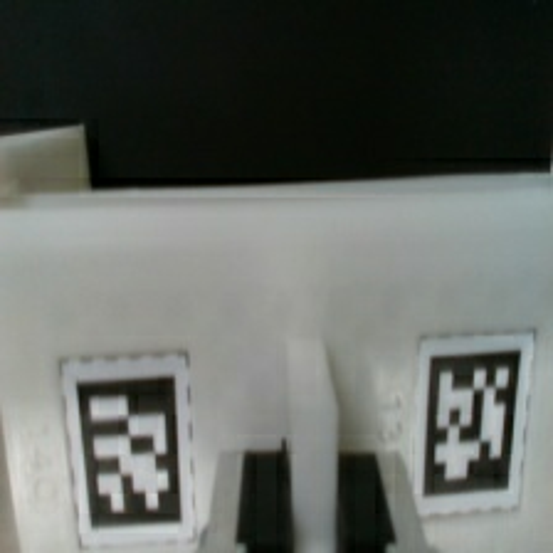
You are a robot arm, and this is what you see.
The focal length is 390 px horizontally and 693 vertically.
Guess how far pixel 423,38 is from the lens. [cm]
The estimated depth of pixel 423,38 from the camera is 13.8 centimeters.

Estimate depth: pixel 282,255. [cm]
The range from the camera to pixel 282,255 is 10.6 centimeters.

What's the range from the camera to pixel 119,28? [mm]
From where the picture was taken, pixel 119,28 is about 126 millimeters away.

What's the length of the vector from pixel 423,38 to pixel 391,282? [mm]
distance from pixel 423,38 to pixel 391,282 is roughly 60 millimeters

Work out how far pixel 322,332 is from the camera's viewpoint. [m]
Pixel 322,332 sits 0.110 meters from the camera.

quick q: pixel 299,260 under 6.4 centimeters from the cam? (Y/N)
N.

